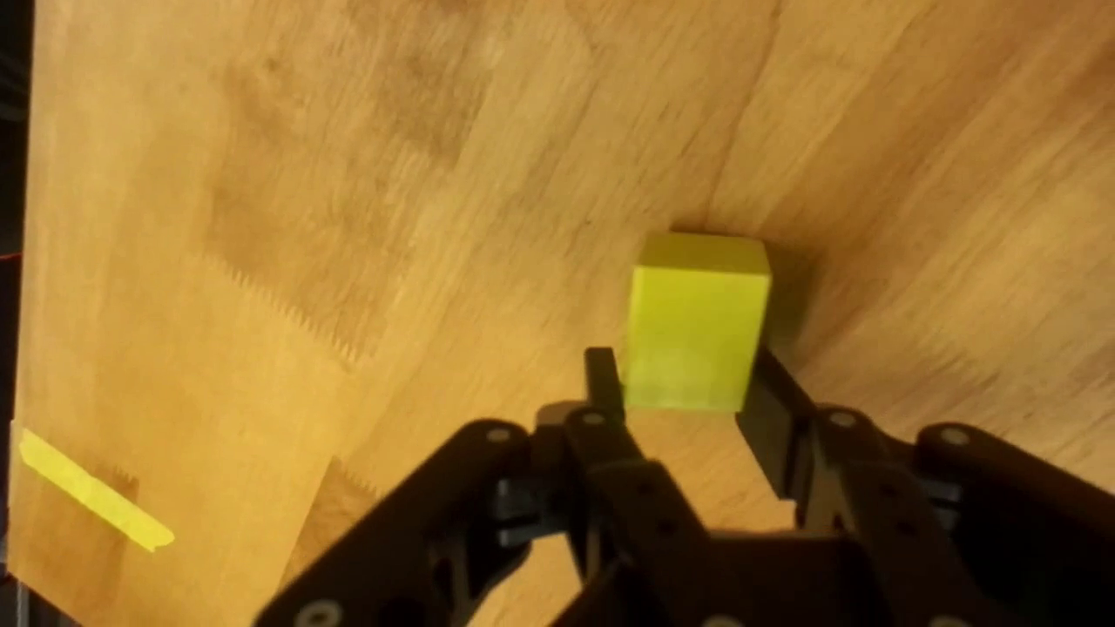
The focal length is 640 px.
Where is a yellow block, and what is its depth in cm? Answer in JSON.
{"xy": [702, 273], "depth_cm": 13.3}
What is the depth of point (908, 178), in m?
0.142
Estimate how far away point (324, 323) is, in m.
0.213
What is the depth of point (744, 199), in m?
0.155
